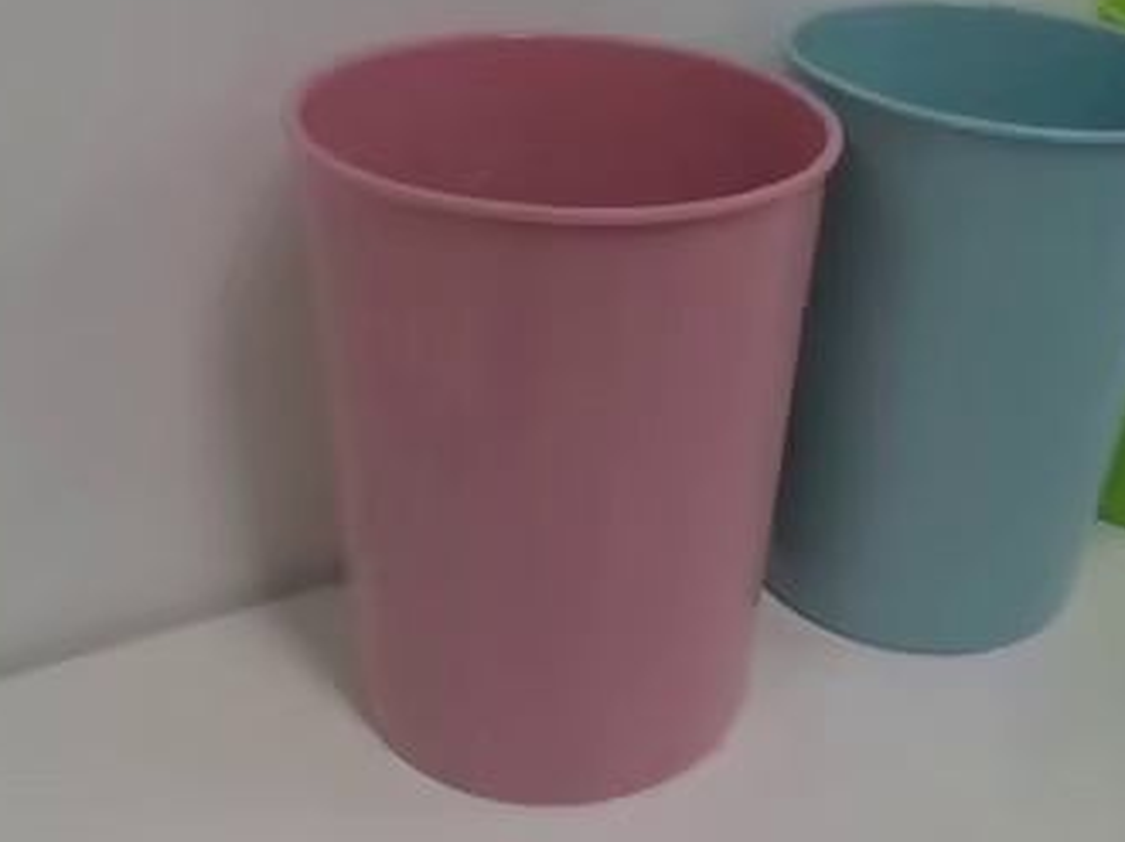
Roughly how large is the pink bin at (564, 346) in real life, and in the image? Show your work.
True span ~ 26.4 cm
Edge pixels: (564, 39), (564, 799)
Span in the image = 799 - 39 = 760 px
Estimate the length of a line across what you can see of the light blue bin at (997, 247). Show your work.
True span ~ 26.4 cm
Edge pixels: (993, 647), (1014, 10)
Span in the image = sqrt((1014 - 993)**2 + (647 - 10)**2) = 637 px
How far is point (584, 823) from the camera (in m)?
0.474
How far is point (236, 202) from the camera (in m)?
0.458
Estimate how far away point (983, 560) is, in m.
0.539
